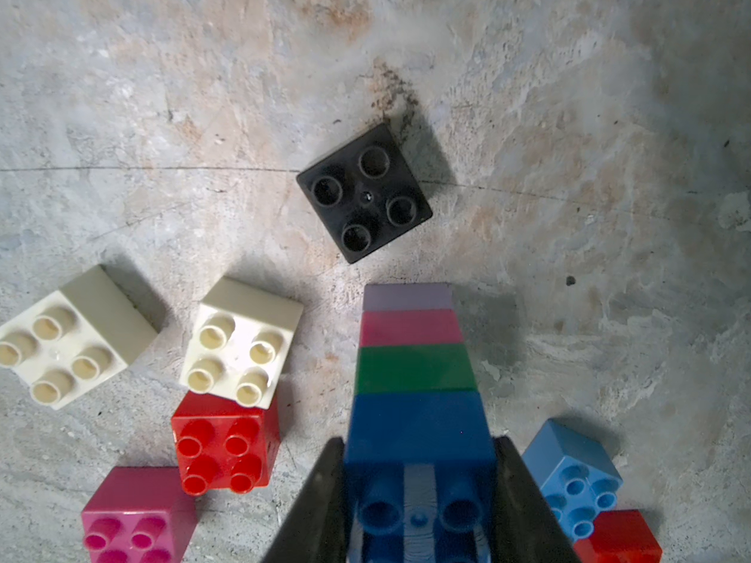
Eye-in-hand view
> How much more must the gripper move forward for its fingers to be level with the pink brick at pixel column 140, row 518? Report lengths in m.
0.027 m.
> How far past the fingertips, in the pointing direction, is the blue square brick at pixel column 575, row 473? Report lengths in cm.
4.0 cm.
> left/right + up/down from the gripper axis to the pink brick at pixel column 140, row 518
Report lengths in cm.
10.4 cm left, then 7.2 cm down.
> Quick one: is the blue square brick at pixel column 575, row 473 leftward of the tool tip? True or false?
False.
